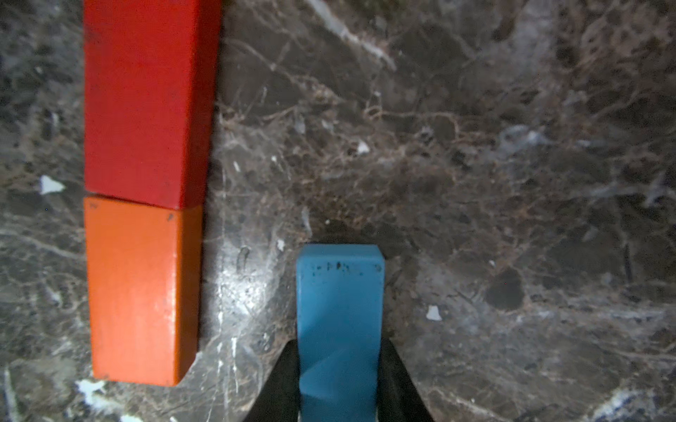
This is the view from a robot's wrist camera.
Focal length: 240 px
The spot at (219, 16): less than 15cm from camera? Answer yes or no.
yes
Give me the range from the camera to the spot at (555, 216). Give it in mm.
about 90mm
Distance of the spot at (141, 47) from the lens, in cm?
about 6.4cm
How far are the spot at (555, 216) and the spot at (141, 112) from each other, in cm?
about 14.3cm
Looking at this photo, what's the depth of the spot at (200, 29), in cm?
about 6.5cm
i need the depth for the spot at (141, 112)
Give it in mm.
about 67mm
